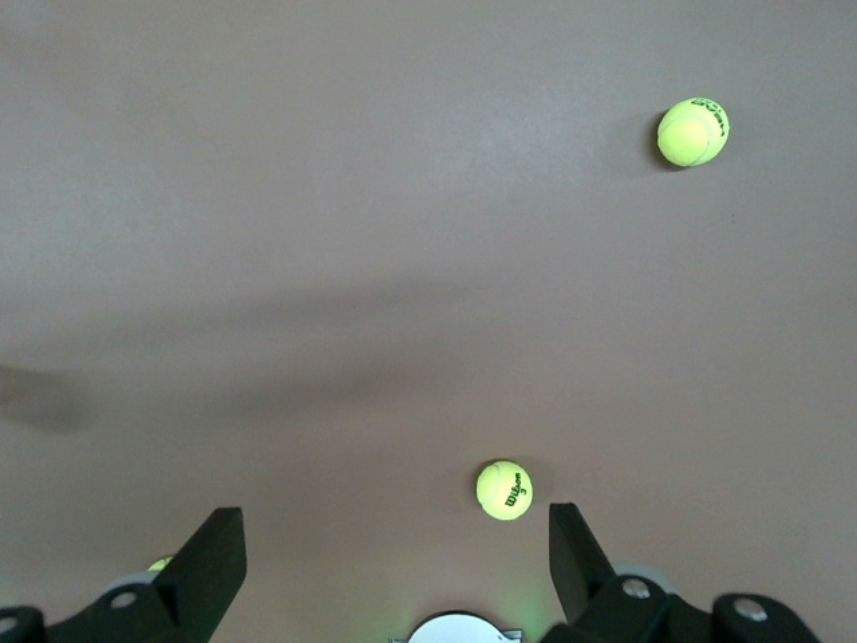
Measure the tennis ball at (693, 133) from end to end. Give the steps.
Real size ~ 6.4 cm
Opposite edges: (679, 103), (707, 160)
Apparent size = sqrt((707 - 679)**2 + (160 - 103)**2) = 64 px
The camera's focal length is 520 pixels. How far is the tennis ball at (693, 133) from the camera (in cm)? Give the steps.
Distance from the camera = focal length * real size / apparent size = 520 * 6.4 / 64 = 52.0 cm
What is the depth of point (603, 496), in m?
0.660
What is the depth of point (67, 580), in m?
0.715
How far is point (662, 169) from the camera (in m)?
0.565
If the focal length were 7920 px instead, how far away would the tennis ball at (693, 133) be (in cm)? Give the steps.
Distance from the camera = focal length * real size / apparent size = 7920 * 6.4 / 64 = 792.0 cm
